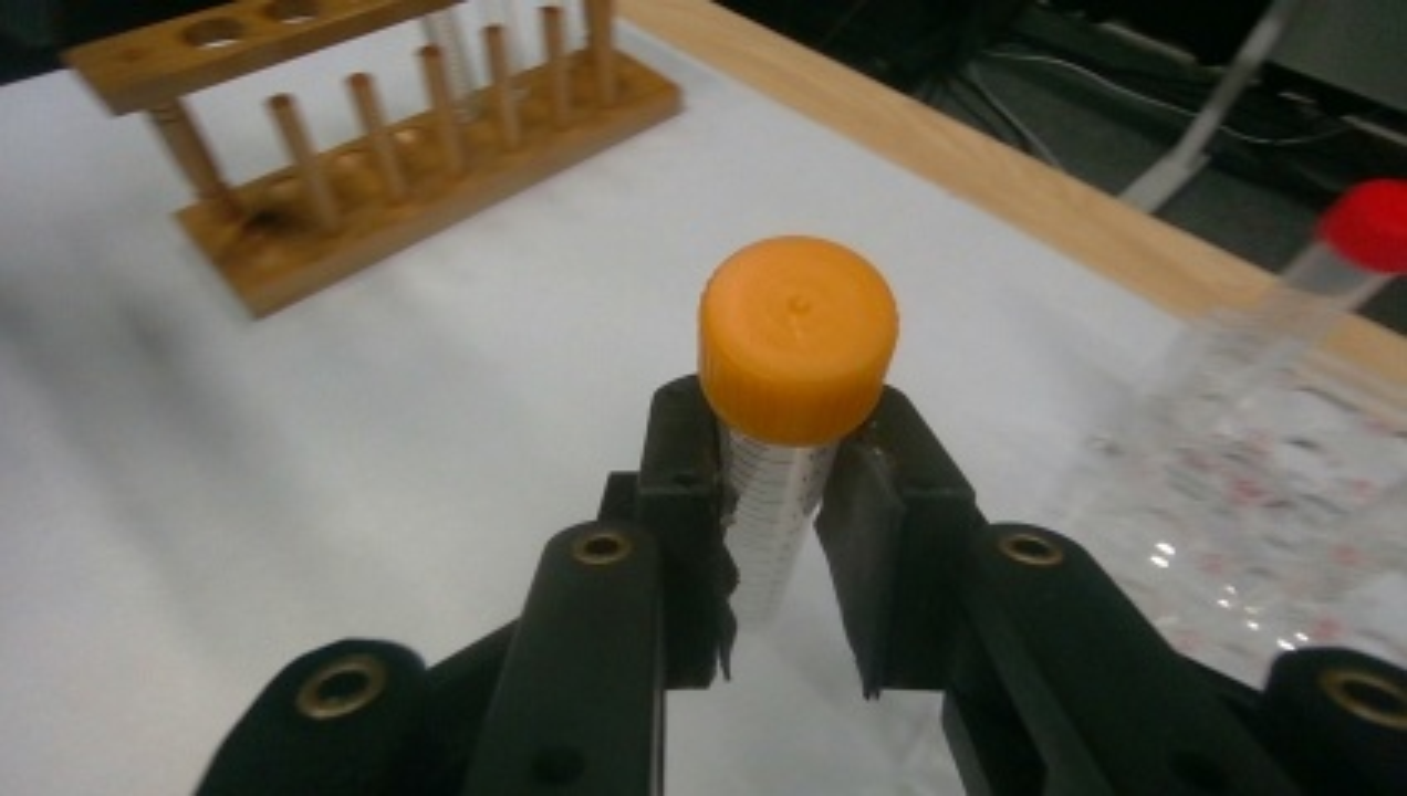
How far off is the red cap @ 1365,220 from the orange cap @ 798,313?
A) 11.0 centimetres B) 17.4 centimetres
B) 17.4 centimetres

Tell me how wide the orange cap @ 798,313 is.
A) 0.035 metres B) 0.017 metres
B) 0.017 metres

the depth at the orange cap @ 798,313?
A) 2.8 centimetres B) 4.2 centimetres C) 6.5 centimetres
C) 6.5 centimetres

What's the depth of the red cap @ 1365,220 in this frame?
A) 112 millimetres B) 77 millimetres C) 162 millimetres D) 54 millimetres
C) 162 millimetres

